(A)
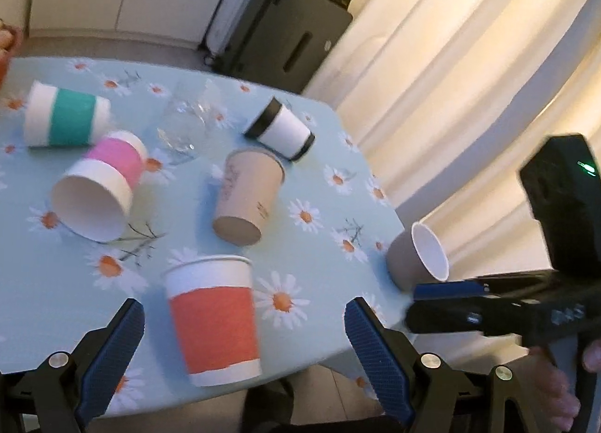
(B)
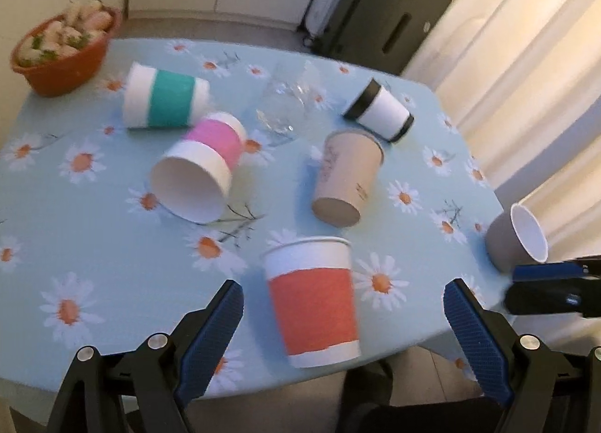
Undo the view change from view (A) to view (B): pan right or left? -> right
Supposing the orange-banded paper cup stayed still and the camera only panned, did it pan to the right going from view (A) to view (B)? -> no
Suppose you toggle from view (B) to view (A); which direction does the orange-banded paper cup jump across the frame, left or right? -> left
